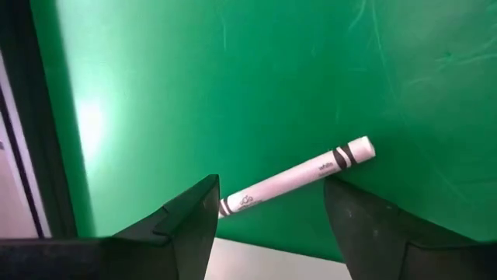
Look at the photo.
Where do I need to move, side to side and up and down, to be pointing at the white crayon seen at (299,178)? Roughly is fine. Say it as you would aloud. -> right by one centimetre and up by zero centimetres
